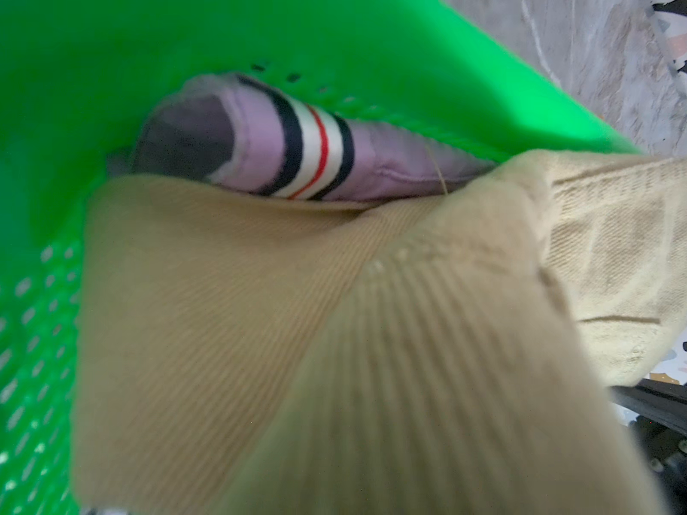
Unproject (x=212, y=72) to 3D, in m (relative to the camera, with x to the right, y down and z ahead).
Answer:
(-0.032, -0.043, 0.073)

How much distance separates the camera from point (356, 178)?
3.59 inches

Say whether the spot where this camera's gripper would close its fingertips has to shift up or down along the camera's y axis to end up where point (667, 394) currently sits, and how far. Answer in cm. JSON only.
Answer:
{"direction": "down", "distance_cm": 3.8}

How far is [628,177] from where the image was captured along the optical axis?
0.119 meters

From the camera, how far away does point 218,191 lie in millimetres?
75

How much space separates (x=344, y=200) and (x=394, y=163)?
0.069ft

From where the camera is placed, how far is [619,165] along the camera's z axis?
0.389 feet

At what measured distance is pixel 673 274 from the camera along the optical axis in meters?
0.146

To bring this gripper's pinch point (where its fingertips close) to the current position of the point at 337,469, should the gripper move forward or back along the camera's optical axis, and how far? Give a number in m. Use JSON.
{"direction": "back", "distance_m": 0.044}

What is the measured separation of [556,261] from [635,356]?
96 mm

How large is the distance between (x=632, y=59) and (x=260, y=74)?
41.5cm

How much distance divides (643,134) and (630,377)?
0.383 metres

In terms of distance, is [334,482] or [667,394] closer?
[334,482]

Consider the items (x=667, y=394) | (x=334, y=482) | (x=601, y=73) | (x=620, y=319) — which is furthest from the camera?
(x=601, y=73)

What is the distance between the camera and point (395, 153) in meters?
0.096

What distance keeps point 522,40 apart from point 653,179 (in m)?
0.134

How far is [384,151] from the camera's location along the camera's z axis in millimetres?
94

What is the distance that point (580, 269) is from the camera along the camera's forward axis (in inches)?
4.97

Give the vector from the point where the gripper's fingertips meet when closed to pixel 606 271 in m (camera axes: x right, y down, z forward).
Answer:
(0.120, -0.045, 0.036)

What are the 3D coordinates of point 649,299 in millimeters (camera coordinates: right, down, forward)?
(160, 20, 145)

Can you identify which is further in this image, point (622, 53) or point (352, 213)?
point (622, 53)

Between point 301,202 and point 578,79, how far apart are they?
0.310 meters

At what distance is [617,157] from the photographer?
12.1 centimetres

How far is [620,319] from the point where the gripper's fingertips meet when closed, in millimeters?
153

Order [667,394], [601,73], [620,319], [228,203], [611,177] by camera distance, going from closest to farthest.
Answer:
[228,203]
[611,177]
[620,319]
[667,394]
[601,73]

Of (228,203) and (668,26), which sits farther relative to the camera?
(668,26)

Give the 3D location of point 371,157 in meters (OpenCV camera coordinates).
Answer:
(0.009, -0.029, 0.091)
